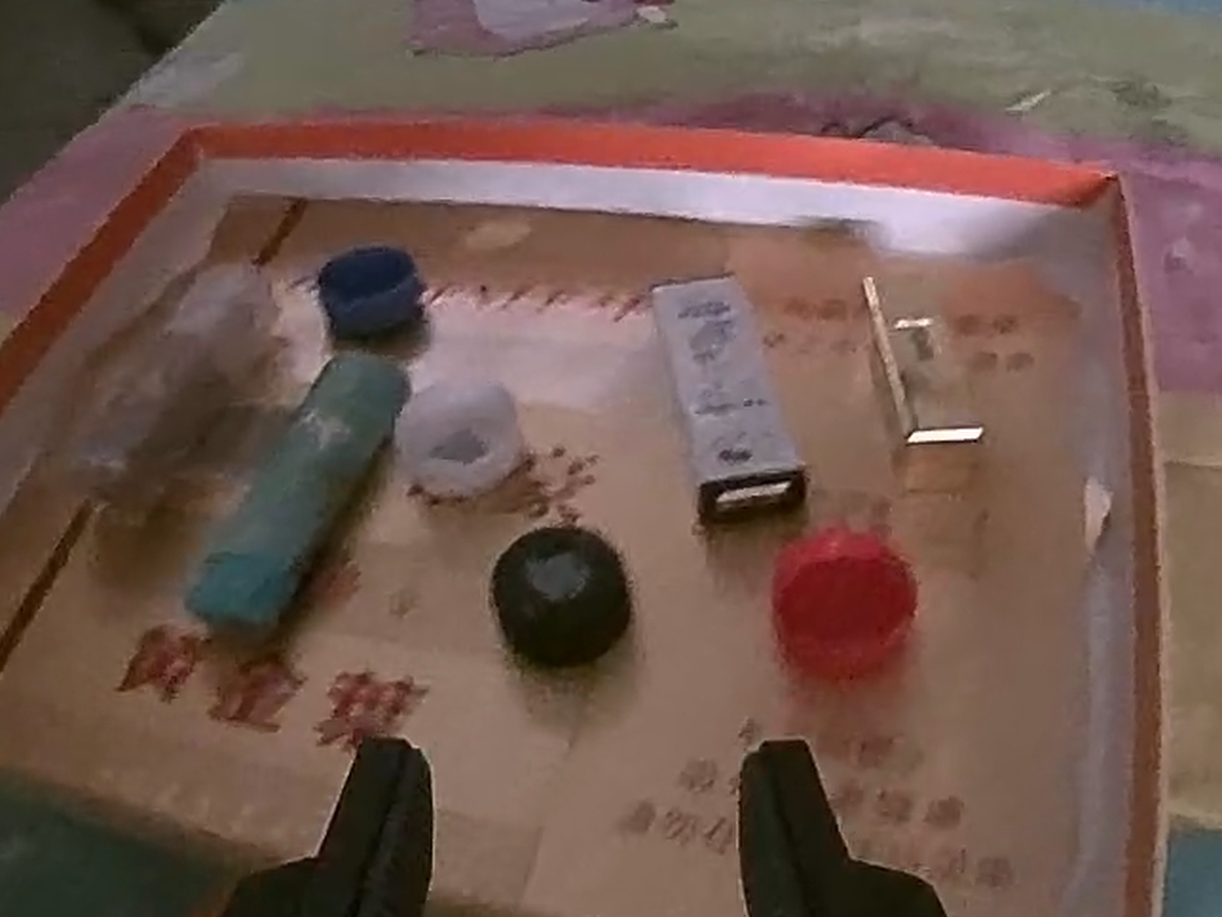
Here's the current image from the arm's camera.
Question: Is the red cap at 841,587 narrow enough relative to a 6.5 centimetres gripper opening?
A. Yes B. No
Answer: A. Yes

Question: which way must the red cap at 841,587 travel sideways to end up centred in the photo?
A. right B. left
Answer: B. left

